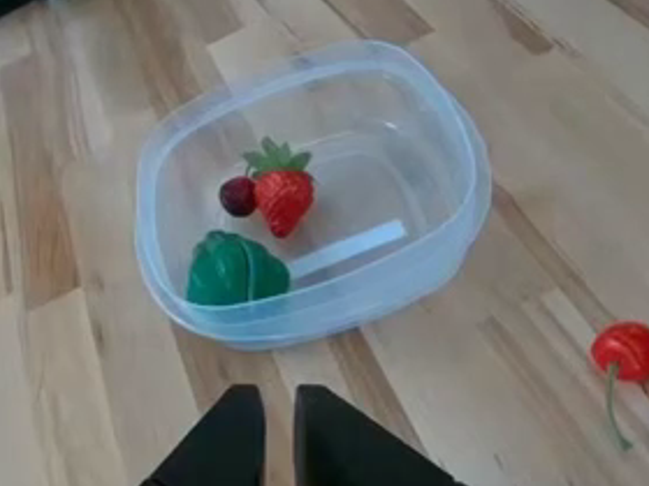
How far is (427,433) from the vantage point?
1.051ft

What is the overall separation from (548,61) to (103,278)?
0.281 m

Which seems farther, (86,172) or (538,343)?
(86,172)

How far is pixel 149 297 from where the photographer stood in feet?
1.332

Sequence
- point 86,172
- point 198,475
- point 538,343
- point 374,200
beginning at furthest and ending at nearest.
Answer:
1. point 86,172
2. point 374,200
3. point 538,343
4. point 198,475

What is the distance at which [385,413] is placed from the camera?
0.330 meters

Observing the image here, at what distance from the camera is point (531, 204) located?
38.7 centimetres

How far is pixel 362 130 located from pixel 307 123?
1.31 inches

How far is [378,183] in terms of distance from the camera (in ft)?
1.369

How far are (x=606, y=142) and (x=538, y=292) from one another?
97 millimetres

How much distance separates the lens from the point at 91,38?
1.974ft

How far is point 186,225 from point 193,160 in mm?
44

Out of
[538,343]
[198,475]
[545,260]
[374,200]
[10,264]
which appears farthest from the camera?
[10,264]

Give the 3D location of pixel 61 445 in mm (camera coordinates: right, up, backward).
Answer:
(-131, -101, -356)

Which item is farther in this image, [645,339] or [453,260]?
[453,260]

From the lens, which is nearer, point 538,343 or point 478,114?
point 538,343

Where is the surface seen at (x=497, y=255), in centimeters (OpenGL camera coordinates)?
(8.0, -0.7, -37.2)

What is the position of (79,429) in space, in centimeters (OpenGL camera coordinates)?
(-12.3, -9.4, -36.0)

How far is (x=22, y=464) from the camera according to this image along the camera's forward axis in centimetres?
35.4

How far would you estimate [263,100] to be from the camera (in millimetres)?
454

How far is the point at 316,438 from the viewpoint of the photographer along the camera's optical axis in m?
0.087

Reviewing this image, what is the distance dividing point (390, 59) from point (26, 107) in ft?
0.953

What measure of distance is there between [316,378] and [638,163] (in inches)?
7.38
